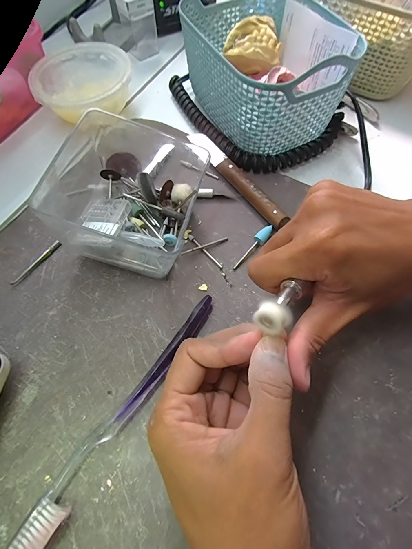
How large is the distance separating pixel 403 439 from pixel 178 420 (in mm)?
150

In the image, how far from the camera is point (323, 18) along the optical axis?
25.8cm

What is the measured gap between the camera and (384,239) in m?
0.153

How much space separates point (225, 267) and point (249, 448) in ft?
0.463

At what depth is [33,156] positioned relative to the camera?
0.953ft

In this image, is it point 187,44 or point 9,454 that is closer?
point 9,454

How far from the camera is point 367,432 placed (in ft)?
0.606

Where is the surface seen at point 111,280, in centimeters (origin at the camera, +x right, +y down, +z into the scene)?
(-7.7, 0.5, 23.4)

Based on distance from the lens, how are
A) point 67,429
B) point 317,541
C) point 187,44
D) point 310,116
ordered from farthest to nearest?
point 187,44 → point 310,116 → point 67,429 → point 317,541

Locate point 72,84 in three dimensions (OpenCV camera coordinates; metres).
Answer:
(-0.135, -0.192, 0.289)

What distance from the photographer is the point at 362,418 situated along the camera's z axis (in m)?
0.188

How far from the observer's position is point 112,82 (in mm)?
291

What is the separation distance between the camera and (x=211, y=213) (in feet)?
0.862

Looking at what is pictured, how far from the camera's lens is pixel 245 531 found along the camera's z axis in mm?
110

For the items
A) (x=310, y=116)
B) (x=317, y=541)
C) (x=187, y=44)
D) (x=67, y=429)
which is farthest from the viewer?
(x=187, y=44)

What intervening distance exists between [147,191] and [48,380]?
156mm

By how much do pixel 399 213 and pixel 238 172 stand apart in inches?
5.60

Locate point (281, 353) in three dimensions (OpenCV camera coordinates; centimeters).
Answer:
(3.8, 4.0, 14.4)

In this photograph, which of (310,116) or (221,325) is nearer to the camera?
(221,325)

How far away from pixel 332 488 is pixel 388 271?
13.4cm

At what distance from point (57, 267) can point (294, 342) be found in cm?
19.6

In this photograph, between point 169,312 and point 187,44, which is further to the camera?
point 187,44

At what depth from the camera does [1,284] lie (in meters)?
0.232
